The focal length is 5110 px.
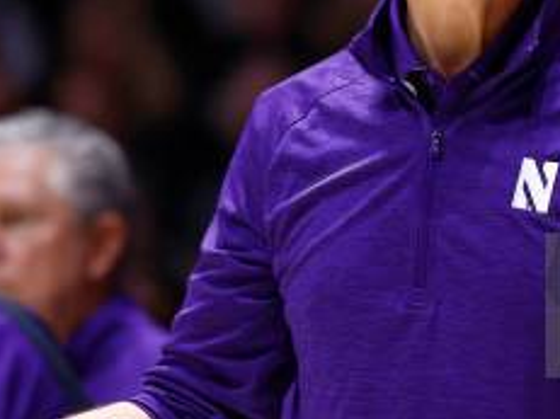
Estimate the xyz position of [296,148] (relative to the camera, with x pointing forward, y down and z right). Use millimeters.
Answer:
(6501, -77, 22)

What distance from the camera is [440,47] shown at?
657 cm

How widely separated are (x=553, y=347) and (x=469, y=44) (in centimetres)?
60

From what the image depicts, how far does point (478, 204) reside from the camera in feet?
20.3

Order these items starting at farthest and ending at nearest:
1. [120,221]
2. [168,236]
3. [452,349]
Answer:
1. [168,236]
2. [120,221]
3. [452,349]

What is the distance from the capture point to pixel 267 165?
21.6ft

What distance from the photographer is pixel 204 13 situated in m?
17.9

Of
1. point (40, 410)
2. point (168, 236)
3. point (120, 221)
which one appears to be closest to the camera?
point (40, 410)

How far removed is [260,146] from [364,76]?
6.7 inches

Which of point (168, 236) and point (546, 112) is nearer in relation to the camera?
point (546, 112)

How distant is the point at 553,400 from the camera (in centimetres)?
604

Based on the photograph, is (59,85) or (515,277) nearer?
(515,277)

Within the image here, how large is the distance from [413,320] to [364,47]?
0.58 metres

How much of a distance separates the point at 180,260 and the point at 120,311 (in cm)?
474

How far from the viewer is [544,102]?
6340 mm

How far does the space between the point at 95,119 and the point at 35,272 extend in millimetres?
5296

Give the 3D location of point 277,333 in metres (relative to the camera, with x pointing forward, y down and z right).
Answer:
(6.59, 0.16, 0.00)

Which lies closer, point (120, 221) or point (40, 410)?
point (40, 410)

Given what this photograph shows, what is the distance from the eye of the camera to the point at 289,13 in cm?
1697

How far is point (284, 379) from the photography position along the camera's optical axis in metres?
6.67

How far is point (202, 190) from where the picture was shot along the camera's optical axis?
16.2 meters

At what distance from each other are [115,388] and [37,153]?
3.58 feet

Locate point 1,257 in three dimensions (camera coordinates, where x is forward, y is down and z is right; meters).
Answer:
(10.90, 0.10, -0.59)
